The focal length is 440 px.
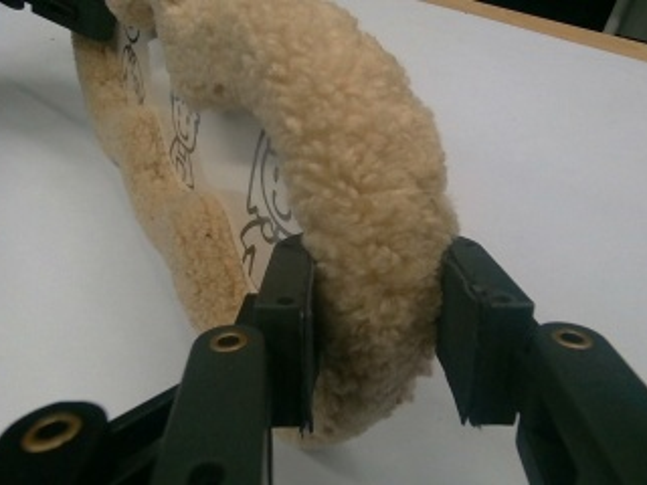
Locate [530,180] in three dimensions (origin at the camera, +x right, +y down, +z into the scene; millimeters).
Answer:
(123, -37, 257)

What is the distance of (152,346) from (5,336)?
62 mm

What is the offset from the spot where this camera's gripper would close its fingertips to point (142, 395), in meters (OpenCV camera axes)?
(-0.080, 0.049, 0.055)

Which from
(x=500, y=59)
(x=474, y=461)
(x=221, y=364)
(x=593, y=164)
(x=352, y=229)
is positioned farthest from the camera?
(x=500, y=59)

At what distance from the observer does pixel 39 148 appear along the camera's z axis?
0.273m

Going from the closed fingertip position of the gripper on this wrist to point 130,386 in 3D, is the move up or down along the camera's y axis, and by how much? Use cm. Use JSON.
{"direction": "down", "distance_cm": 4.7}

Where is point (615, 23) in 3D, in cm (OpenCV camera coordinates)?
(102.8, -77.2, 150.4)

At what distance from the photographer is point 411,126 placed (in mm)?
91

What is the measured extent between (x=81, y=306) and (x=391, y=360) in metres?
0.159

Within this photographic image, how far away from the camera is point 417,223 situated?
0.089 metres

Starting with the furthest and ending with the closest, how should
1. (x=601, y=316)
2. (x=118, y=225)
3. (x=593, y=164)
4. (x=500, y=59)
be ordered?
1. (x=500, y=59)
2. (x=593, y=164)
3. (x=118, y=225)
4. (x=601, y=316)

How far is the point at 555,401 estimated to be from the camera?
0.199 ft

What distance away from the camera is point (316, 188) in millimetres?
89

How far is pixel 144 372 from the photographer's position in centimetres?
17.3

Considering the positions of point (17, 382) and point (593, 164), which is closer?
point (17, 382)

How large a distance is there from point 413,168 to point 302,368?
0.149 feet

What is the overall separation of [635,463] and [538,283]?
0.561 ft

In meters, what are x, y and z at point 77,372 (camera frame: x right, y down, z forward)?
(-0.096, 0.051, 0.173)

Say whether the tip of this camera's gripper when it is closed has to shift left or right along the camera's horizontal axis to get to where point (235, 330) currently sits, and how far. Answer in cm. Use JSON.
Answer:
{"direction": "left", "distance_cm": 2.7}

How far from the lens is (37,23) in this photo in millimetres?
398

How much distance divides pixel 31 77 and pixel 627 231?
1.354 ft

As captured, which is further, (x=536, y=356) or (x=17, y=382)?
(x=17, y=382)

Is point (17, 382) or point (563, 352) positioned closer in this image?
point (563, 352)

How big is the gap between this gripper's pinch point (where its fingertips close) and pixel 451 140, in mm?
202

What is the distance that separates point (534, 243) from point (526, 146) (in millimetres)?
89

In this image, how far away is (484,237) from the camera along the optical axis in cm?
22.5

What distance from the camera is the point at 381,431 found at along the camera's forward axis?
157 millimetres
